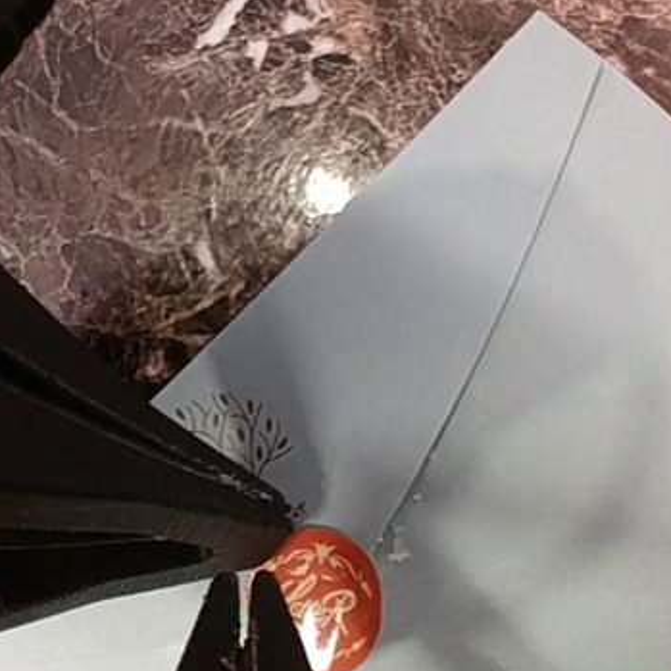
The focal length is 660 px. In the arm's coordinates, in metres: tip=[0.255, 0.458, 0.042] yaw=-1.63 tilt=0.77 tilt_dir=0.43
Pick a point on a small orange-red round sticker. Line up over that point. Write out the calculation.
Small orange-red round sticker: at (325, 573)
Going straight down, the gripper lands at: (307, 558)
Error right in the picture ≈ 0.006 m
Error up in the picture ≈ -0.001 m
Picture right, in the arm's axes = (cos(yaw), sin(yaw)) = (cos(-1.63), sin(-1.63)) = (-0.059, -0.998)
Picture up, in the arm's axes = (-sin(yaw), cos(yaw)) = (0.998, -0.059)
Move = error right × picture right + error up × picture up = 0.006 × (-0.059, -0.998) + (-0.001) × (0.998, -0.059) = (-0.001, -0.006) m
New position = tip + move = (0.255, 0.458) + (-0.001, -0.006) = (0.254, 0.452) m
Length of the move = √((-0.001)² + (-0.006)²) = 0.006 m
Lined up before moving (within 0.02 m)? 0.006 < 0.02, so yes
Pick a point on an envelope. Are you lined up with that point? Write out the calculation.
Envelope: at (552, 372)
Going straight down, the gripper lands at: (307, 558)
Error right in the picture ≈ 0.047 m
Error up in the picture ≈ 0.034 m
Picture right, in the arm's axes = (cos(yaw), sin(yaw)) = (cos(-1.63), sin(-1.63)) = (-0.059, -0.998)
Picture up, in the arm's axes = (-sin(yaw), cos(yaw)) = (0.998, -0.059)
Move = error right × picture right + error up × picture up = 0.047 × (-0.059, -0.998) + 0.034 × (0.998, -0.059) = (0.031, -0.049) m
New position = tip + move = (0.255, 0.458) + (0.031, -0.049) = (0.286, 0.409) m
Length of the move = √(0.031² + (-0.049)²) = 0.058 m
Lined up (within 0.02 m)? 0.058 ≥ 0.02, so no
